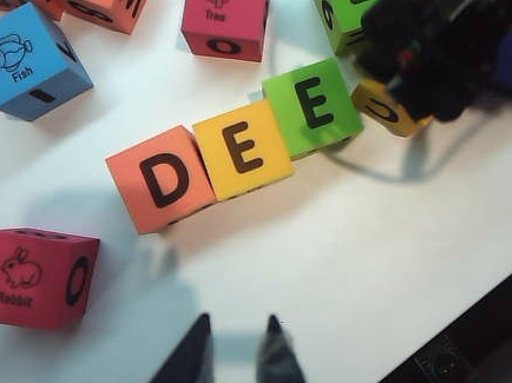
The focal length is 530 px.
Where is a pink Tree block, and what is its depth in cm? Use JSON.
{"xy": [224, 10], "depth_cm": 34.1}
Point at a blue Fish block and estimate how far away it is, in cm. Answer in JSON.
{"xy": [25, 61], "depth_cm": 33.1}
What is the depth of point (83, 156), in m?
0.373
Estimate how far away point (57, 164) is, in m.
0.372
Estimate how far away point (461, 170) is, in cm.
38.0
